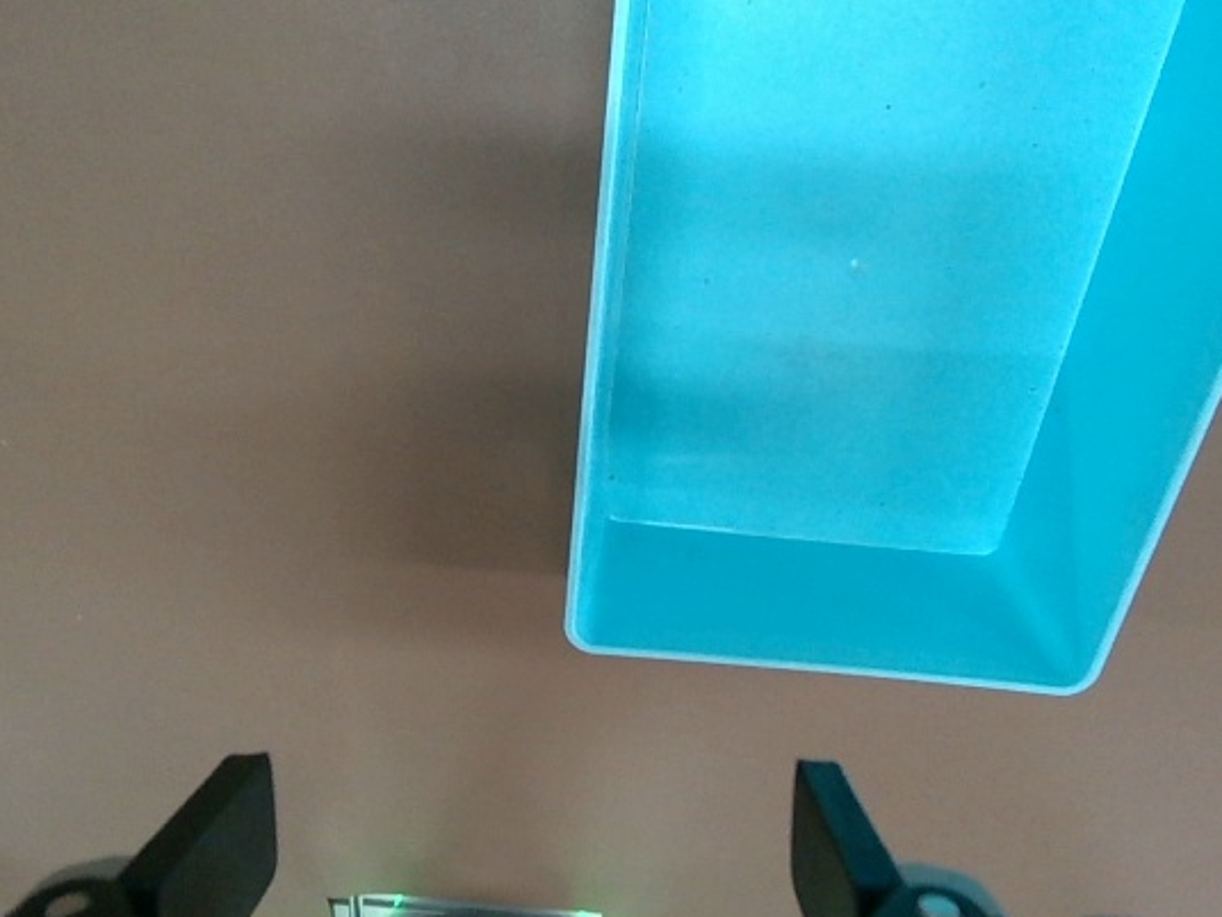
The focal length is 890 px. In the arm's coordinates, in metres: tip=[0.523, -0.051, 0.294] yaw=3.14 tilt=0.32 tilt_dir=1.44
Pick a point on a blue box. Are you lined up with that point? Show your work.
Blue box: pixel (956, 183)
Going straight down, the gripper lands at: (586, 410)
Error right in the picture ≈ 0.162 m
Error up in the picture ≈ 0.068 m
Picture right, in the arm's axes = (cos(yaw), sin(yaw)) = (cos(3.14), sin(3.14)) = (-1.000, 0.002)
Picture up, in the arm's axes = (-sin(yaw), cos(yaw)) = (-0.002, -1.000)
Move = error right * picture right + error up * picture up = 0.162 * (-1.000, 0.002) + 0.068 * (-0.002, -1.000) = (-0.162, -0.068) m
Goal = tip + move = (0.523, -0.051) + (-0.162, -0.068) = (0.361, -0.119) m
Length of the move = sqrt((-0.162)^2 + (-0.068)^2) = 0.176 m
Lined up (within 0.02 m)? 0.176 >= 0.02, so no
